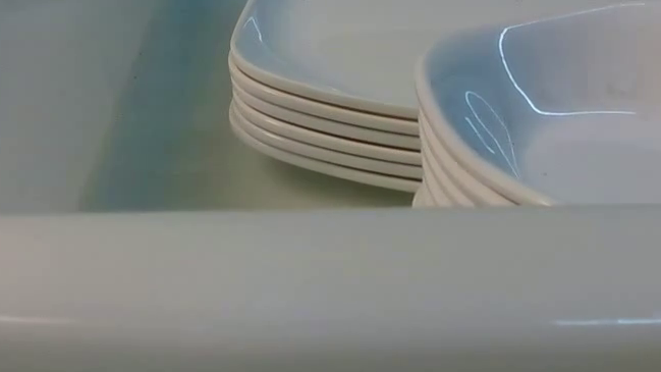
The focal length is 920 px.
What's the depth to point [489, 243]?
A) 132 millimetres B) 32 millimetres C) 65 millimetres D) 269 millimetres

A

Is point [288, 251] located more distant from the camera compared to point [51, 175]?
A) No B) Yes

A

Compute the depth of point [611, 281] in camera coordinates.
A) 32 millimetres B) 125 millimetres C) 51 millimetres D) 80 millimetres

B

Distance between point [165, 241] and point [611, 281] please
A) 64 millimetres B) 31 millimetres

A

How far does point [417, 164] lie from the point of view of this shot?
A) 506 millimetres B) 352 millimetres

B

In this picture, how far from the camera is point [165, 241]?
A) 70 millimetres B) 136 millimetres

B

